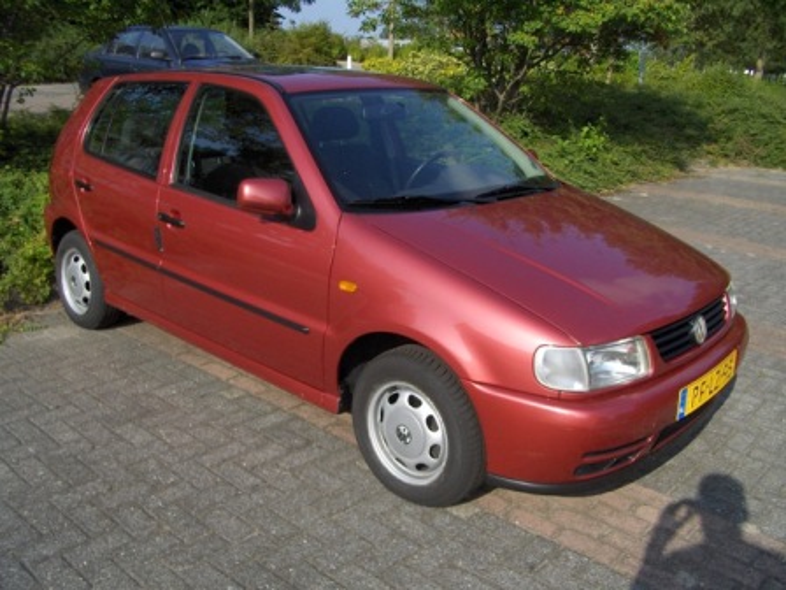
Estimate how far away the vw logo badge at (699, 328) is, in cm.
277.2
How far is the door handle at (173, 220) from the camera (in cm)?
343.9
